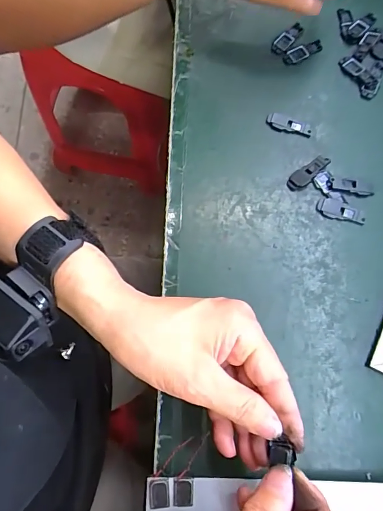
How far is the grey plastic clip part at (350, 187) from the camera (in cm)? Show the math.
Endpoints: (331, 182), (373, 190)
Physical size ≈ 3.7 cm
Apparent size = √((373 - 331)² + (190 - 182)²) = 43 px
Focal length ≈ 390 px
Distance = focal length × physical size / apparent size = 390 × 3.7 / 43 = 33.6 cm
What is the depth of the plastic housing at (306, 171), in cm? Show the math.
Endpoints: (290, 189), (327, 158)
Physical size ≈ 4.2 cm
Apparent size = √((327 - 290)² + (189 - 158)²) = 48 px
Distance = focal length × physical size / apparent size = 390 × 4.2 / 48 = 34.1 cm
